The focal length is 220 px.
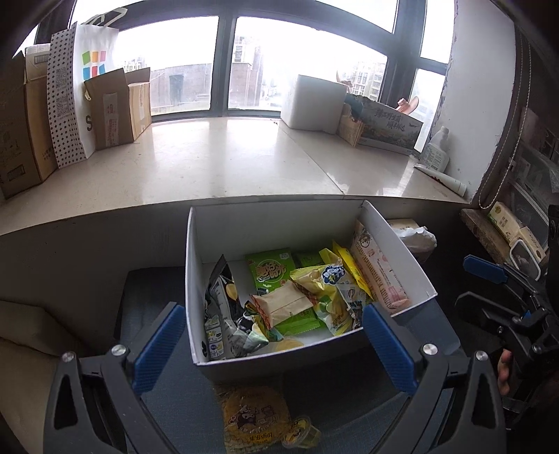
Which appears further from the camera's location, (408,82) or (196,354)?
(408,82)

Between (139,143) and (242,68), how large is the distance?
0.45 m

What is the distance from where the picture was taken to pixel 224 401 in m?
0.19

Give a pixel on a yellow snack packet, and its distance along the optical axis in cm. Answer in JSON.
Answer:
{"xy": [251, 416], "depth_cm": 18.1}

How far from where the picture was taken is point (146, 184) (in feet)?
0.93

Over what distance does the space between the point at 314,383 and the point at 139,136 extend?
0.69 m

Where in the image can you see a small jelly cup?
(300, 436)

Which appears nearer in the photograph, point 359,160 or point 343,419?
point 343,419

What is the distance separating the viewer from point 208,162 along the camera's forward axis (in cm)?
35.6

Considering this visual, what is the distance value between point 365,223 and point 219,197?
24.8cm

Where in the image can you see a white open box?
[191,279]

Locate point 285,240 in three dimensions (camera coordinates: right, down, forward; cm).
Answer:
(1.7, -0.2, 36.2)

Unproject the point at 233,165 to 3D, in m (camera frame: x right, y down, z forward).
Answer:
(-0.075, -0.136, 0.358)

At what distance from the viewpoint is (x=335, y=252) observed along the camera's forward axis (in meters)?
0.35

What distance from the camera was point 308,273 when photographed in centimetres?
30.0

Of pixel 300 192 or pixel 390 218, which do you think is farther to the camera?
pixel 390 218

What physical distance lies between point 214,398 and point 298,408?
10.5cm

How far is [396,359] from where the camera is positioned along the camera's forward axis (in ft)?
0.23

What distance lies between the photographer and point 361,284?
29.2 centimetres

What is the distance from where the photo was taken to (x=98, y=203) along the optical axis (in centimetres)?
24.1
